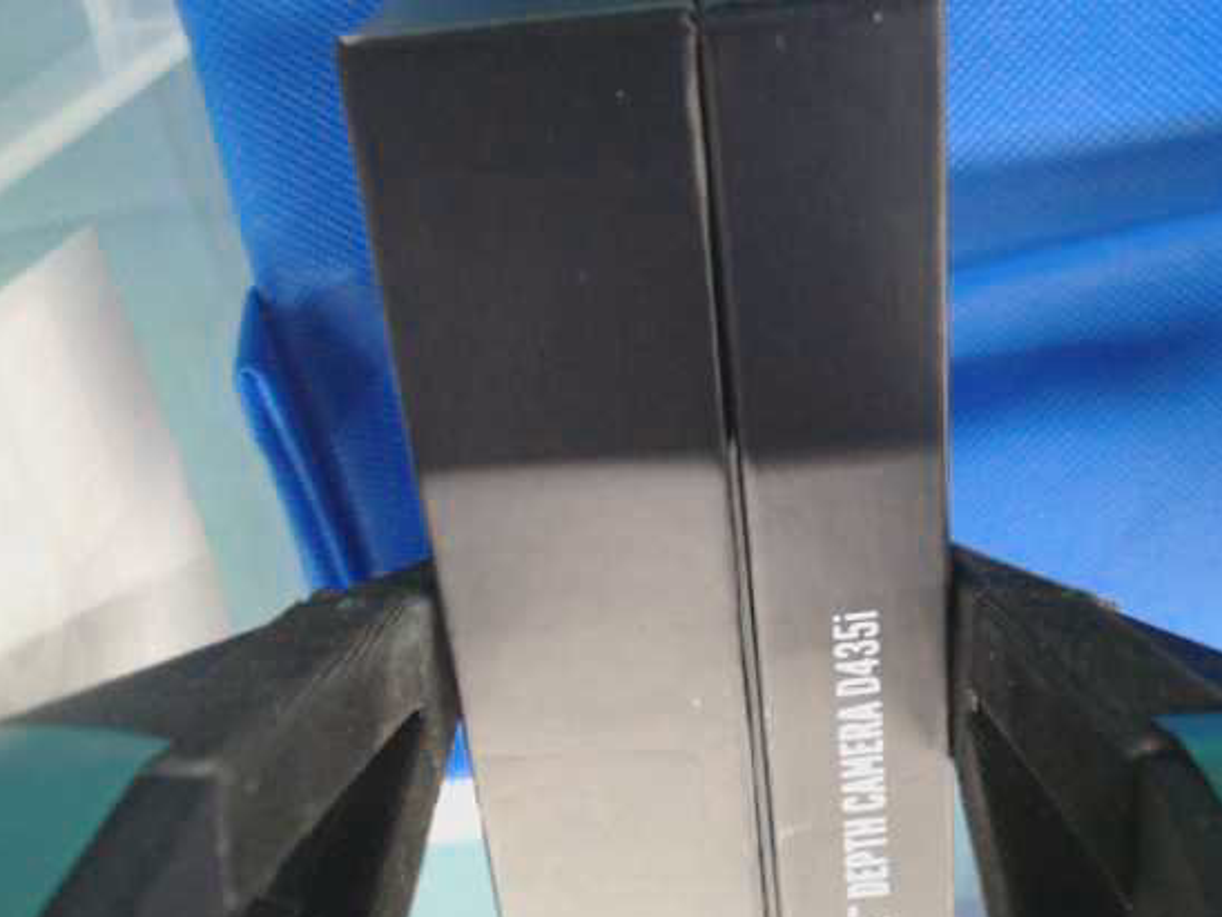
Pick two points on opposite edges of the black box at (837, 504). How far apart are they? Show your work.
Actual size ≈ 2.0 cm
Edge pixels: (746, 506), (944, 503)
Size in pixels = √((944 - 746)² + (506 - 503)²) = 198 px
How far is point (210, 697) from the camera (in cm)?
11.0
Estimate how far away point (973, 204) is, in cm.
21.9
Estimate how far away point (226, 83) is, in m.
0.197
